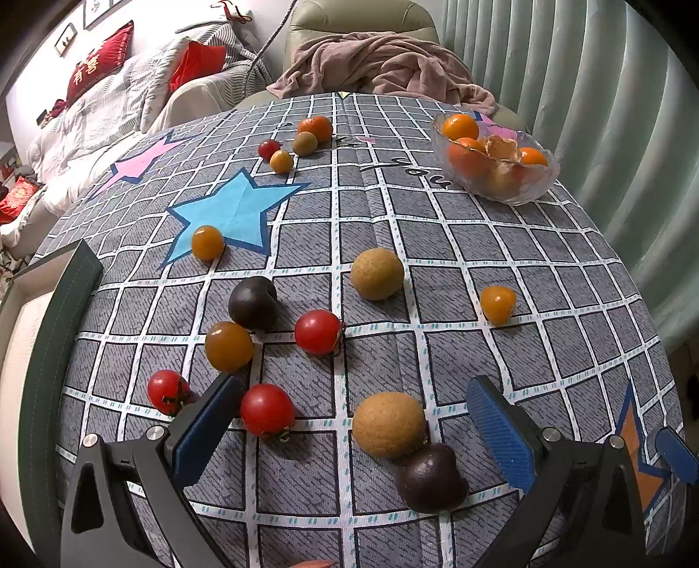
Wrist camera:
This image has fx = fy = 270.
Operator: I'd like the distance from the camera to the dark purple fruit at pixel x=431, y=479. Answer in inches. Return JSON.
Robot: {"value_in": 2.9}
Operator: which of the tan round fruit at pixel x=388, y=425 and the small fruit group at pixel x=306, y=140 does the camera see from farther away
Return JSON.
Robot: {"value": "small fruit group"}
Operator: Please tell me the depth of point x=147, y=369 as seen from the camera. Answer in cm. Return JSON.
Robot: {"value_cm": 11.3}
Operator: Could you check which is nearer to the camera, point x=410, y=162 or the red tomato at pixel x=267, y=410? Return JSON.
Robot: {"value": "red tomato at pixel x=267, y=410"}
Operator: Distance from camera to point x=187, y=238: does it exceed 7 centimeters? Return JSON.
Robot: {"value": true}
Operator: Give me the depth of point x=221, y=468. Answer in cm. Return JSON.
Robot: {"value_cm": 8.9}
